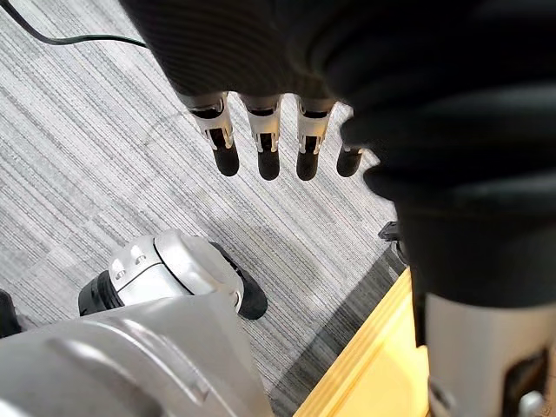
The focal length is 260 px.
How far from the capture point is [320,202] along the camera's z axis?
625 millimetres

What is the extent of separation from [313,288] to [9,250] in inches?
22.28

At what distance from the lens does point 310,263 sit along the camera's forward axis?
0.599m

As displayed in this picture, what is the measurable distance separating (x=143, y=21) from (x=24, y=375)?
0.109m

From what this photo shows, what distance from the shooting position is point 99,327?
113 millimetres

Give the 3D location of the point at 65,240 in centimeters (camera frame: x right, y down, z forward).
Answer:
(-39.1, 4.2, 46.5)

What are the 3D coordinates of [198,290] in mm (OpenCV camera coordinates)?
(-71, 61, 215)

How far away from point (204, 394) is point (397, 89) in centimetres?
14.0

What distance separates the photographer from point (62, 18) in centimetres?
48.6

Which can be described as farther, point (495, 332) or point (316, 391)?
point (316, 391)

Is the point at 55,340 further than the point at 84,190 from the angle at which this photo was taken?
No

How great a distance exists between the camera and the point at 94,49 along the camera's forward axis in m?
0.499

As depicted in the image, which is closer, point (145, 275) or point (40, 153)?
point (145, 275)

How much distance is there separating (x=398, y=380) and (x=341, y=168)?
0.401 meters

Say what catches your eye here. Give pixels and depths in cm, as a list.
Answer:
- carpeted floor [105, 155]: 49.1 cm

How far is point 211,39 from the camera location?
6.9 cm

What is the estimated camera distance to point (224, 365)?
0.145m

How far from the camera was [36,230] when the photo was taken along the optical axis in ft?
1.488
